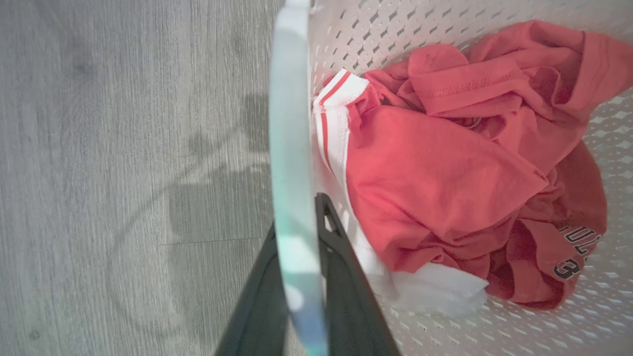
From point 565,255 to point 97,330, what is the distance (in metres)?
0.411

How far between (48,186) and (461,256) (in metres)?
0.351

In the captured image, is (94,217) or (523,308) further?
(94,217)

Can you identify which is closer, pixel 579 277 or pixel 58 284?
pixel 579 277

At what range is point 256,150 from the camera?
0.224 meters

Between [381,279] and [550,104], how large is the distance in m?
0.174

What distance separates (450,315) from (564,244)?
0.374 feet

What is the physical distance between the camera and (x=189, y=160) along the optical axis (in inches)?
8.54

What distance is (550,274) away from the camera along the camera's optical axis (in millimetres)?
179

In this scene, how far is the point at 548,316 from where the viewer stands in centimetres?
17.6

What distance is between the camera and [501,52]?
0.554 feet

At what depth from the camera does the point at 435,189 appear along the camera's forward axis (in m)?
0.177

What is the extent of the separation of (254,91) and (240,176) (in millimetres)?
78

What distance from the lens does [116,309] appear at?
0.219 m

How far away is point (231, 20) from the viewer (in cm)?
21.3

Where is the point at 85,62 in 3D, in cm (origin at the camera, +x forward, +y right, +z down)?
(20.0, -20.3, -10.1)

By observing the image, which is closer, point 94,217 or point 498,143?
point 498,143

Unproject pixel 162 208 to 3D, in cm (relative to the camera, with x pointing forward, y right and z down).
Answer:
(21.7, -13.8, 2.7)

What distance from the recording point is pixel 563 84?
163mm

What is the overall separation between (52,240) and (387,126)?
0.996 ft

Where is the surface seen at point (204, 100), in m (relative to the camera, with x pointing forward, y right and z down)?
(0.215, -0.100, -0.070)
